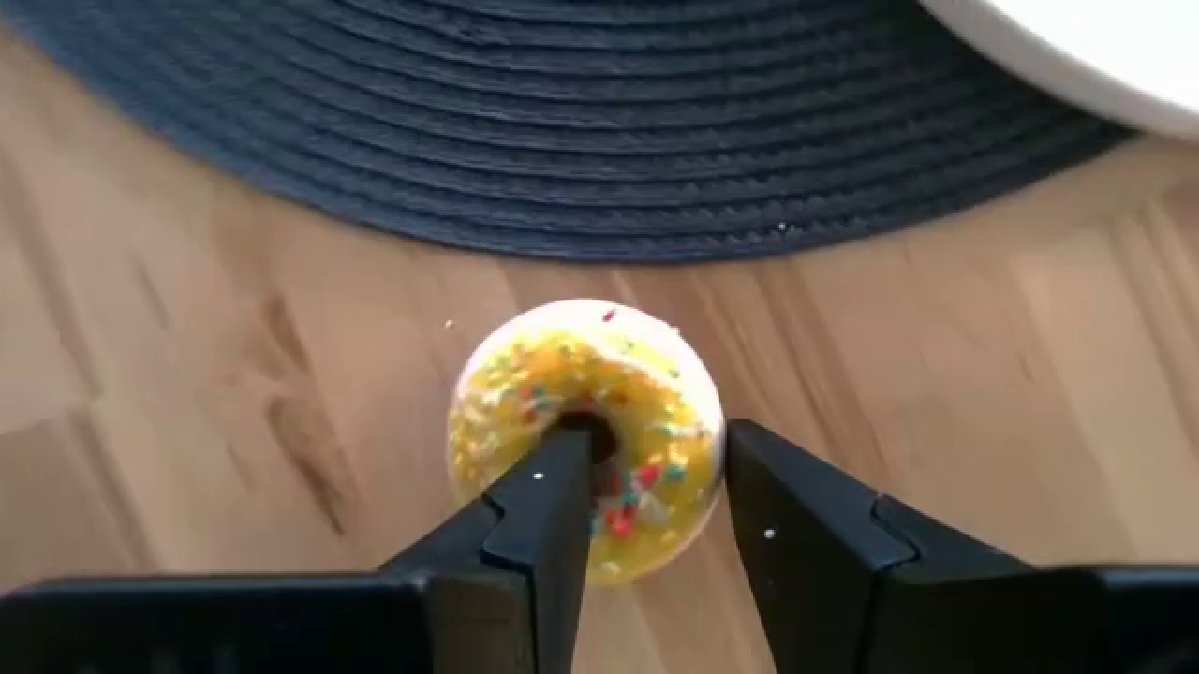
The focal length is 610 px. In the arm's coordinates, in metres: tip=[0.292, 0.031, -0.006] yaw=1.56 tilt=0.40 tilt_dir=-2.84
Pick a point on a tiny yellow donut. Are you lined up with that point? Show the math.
Tiny yellow donut: at (542, 392)
Going straight down, the gripper lands at: (667, 443)
Gap right in the picture ≈ -0.019 m
Gap up in the picture ≈ 0.010 m
Picture right, in the arm's axes = (cos(yaw), sin(yaw)) = (cos(1.56), sin(1.56)) = (0.011, 1.000)
Picture up, in the arm's axes = (-sin(yaw), cos(yaw)) = (-1.000, 0.011)
Move = gap right · picture right + gap up · picture up = -0.019 · (0.011, 1.000) + 0.010 · (-1.000, 0.011) = (-0.010, -0.019) m
Goal = tip + move = (0.292, 0.031) + (-0.010, -0.019) = (0.282, 0.012) m
Length of the move = √((-0.010)² + (-0.019)²) = 0.021 m
Lined up (within 0.02 m)? 0.021 ≥ 0.02, so no
